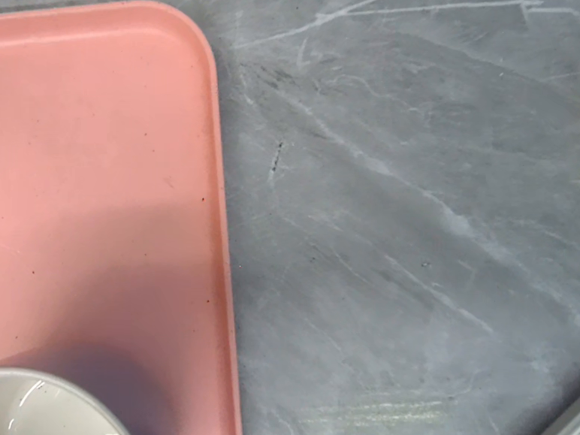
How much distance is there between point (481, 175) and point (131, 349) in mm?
170

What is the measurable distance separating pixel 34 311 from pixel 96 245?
3.9cm

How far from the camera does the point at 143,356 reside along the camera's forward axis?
0.212 meters

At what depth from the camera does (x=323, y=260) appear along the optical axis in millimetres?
231

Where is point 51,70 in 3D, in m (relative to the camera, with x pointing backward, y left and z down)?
(-0.219, 0.111, -0.064)

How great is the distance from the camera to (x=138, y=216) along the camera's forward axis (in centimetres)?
21.8

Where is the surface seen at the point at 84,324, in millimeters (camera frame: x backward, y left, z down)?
(-210, 91, 44)

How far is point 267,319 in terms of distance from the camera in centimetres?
22.5

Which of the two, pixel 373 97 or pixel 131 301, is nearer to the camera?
pixel 131 301

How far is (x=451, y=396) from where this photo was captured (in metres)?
0.233

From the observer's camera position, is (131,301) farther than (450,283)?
No

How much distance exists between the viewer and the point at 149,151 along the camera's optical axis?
0.221m

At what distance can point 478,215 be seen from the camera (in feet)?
0.795

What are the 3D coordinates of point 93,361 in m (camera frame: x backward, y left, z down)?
(-0.209, 0.087, 0.059)

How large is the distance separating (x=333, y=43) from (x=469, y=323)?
0.425 ft

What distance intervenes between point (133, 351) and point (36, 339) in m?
0.044

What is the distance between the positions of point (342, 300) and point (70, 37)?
0.549ft

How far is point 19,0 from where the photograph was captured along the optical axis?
0.223 meters

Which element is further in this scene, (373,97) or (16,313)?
(373,97)

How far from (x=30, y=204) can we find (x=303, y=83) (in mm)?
135

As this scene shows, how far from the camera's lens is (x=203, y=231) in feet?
0.726
